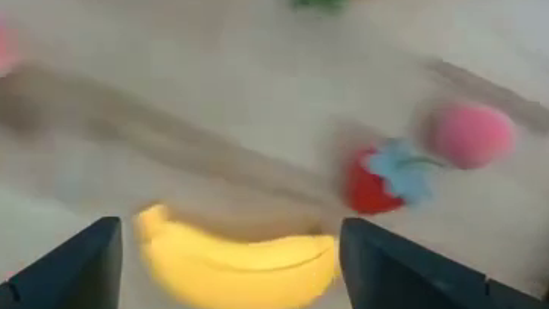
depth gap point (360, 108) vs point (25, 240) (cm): 3.4
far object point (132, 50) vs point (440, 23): point (440, 23)
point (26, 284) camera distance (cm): 6.8
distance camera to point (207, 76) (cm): 22.1
